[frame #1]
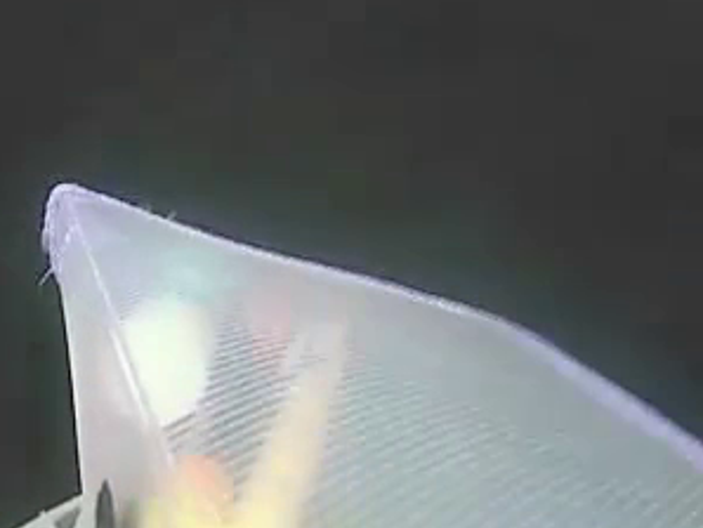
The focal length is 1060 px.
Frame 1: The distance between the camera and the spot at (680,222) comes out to 36.1 centimetres.
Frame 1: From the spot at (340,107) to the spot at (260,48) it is 3.3 centimetres.
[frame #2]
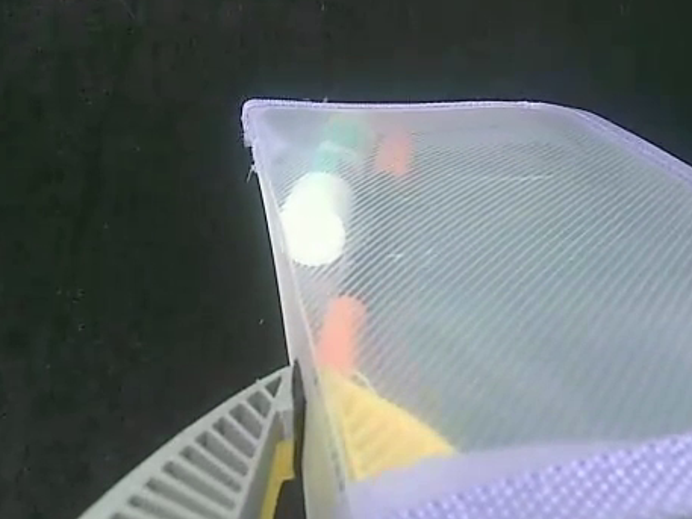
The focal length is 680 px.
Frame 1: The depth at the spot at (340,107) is 35.5 centimetres.
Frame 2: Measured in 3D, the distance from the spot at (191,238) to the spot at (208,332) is 3.3 centimetres.
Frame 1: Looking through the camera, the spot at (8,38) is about 34.1 centimetres away.
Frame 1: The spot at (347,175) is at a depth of 34.6 centimetres.
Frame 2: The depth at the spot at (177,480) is 9.7 centimetres.
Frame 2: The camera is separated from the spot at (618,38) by 26.1 centimetres.
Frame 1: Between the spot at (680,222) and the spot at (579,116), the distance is 4.8 centimetres.
